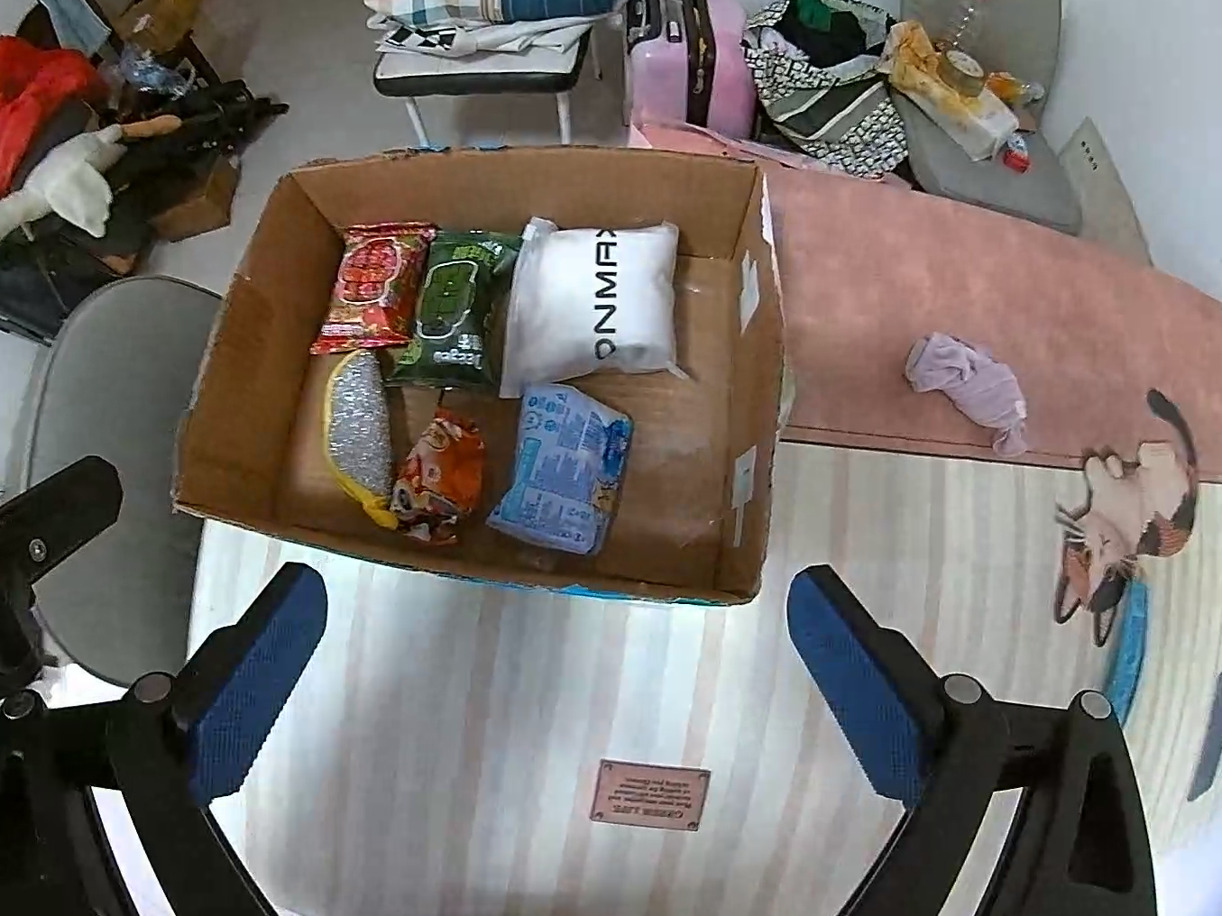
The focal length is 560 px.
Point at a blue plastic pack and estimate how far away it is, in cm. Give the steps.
Position in the image: (571, 450)
Edges: (542, 545), (584, 394)
Span in the image = sqrt((584 - 542)^2 + (545 - 394)^2) = 157 px
Physical span: about 9.2 cm
Depth = focal length * physical span / span in the image = 560 * 9.2 / 157 = 32.8 cm
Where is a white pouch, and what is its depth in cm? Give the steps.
Position in the image: (592, 295)
Edges: (509, 307), (674, 307)
Span in the image = 674 - 509 = 165 px
Physical span: about 10.3 cm
Depth = focal length * physical span / span in the image = 560 * 10.3 / 165 = 35.0 cm
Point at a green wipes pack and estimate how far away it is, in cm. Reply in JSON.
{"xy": [466, 270], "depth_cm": 36.2}
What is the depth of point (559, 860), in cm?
28.1
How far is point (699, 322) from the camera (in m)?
0.369
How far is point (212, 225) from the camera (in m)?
1.422
